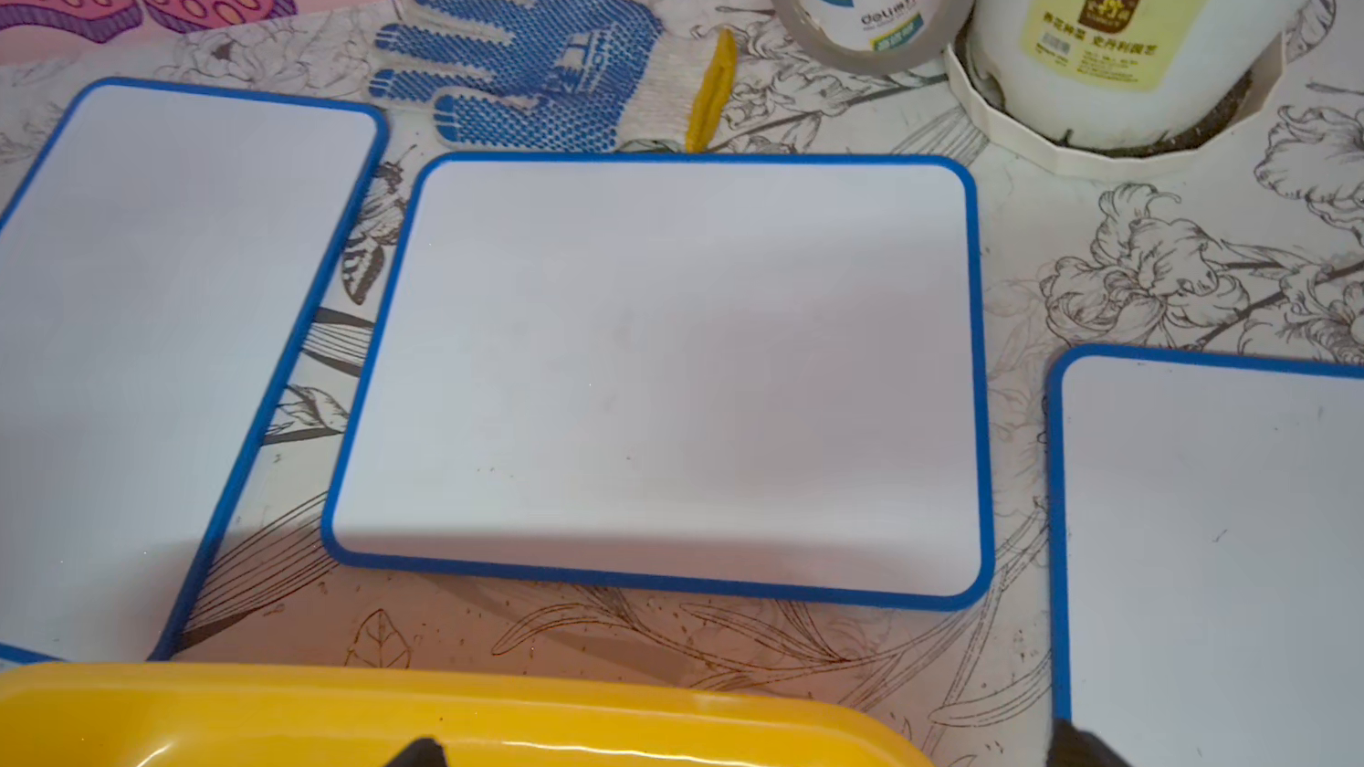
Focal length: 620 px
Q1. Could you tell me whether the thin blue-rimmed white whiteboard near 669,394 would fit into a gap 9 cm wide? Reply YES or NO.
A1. NO

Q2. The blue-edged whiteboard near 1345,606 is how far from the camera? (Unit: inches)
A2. 9.5

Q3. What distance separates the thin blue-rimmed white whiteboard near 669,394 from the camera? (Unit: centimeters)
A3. 29.4

